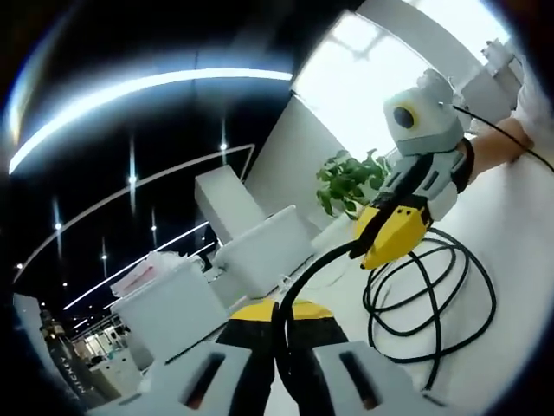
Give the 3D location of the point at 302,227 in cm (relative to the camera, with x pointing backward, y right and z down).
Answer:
(-82.4, 8.6, 7.3)

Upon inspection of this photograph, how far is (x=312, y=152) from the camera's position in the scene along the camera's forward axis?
2.90 meters

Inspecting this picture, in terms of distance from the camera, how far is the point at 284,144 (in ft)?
10.76

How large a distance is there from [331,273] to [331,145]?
2.54m

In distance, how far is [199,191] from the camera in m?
3.06

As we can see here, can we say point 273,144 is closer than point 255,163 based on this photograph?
Yes

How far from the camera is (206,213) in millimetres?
3271

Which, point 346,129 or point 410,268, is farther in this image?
point 346,129

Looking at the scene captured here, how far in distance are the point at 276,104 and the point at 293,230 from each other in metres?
2.91

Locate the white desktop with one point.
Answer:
(519, 260)

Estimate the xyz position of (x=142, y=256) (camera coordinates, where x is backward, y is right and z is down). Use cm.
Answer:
(-385.5, -392.7, 124.6)

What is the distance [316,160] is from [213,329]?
2.83 m

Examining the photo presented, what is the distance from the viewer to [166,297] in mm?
479

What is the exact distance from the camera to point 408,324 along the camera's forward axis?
12.6 centimetres

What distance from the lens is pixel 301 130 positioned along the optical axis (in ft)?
9.42

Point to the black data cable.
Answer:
(433, 295)

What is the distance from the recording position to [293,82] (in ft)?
8.30

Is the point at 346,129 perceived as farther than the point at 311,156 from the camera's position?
No

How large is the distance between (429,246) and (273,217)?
60.4 cm
